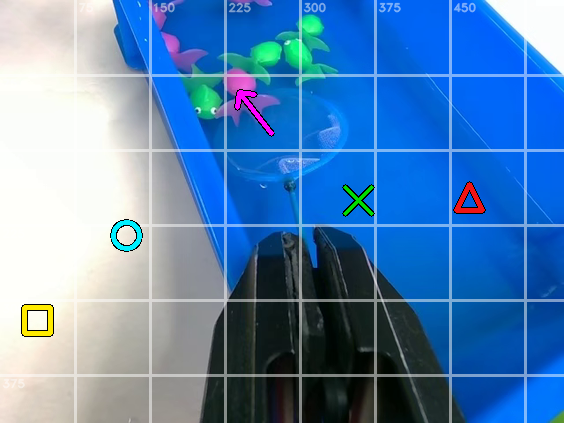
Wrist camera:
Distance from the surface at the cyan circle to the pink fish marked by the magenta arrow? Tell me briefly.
Roughly 0.095 m.
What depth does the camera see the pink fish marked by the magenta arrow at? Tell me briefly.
I'd estimate 0.186 m.
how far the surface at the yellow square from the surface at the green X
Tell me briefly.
Roughly 0.157 m.
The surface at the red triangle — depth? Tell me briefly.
About 0.188 m.
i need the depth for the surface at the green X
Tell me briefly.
I'd say 0.179 m.
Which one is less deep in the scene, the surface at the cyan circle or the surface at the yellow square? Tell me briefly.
I'd say the surface at the yellow square.
